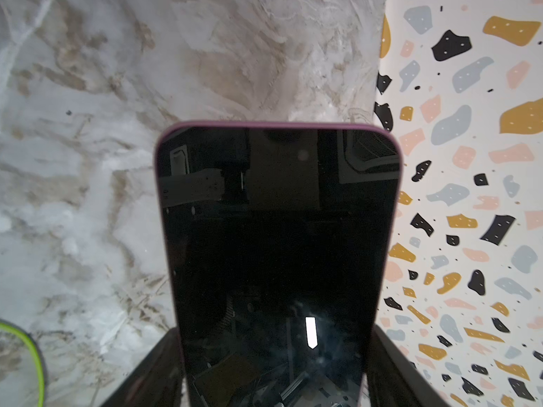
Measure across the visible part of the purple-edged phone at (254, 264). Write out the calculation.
Physical size ≈ 6.8 cm
Edge pixels: (168, 264), (384, 264)
Size in pixels = 384 - 168 = 216 px
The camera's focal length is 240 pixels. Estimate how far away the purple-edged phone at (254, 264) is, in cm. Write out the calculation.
Depth = focal length * physical size / size in pixels = 240 * 6.8 / 216 = 7.6 cm
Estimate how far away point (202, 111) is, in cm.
18.3
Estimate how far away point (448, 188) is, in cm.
38.7
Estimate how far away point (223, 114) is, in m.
0.196
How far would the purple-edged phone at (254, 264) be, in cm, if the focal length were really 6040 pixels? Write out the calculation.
Depth = focal length * physical size / size in pixels = 6040 * 6.8 / 216 = 190.1 cm
